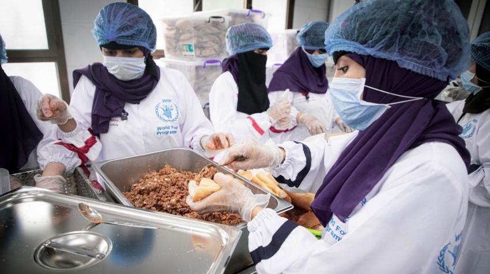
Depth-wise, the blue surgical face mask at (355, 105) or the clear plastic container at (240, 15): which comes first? The blue surgical face mask.
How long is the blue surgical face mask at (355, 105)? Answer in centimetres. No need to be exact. Around 17 cm.
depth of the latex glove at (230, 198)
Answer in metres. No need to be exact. Around 0.64 m.
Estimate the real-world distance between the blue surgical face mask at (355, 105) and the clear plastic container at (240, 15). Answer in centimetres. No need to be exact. Around 118 cm.
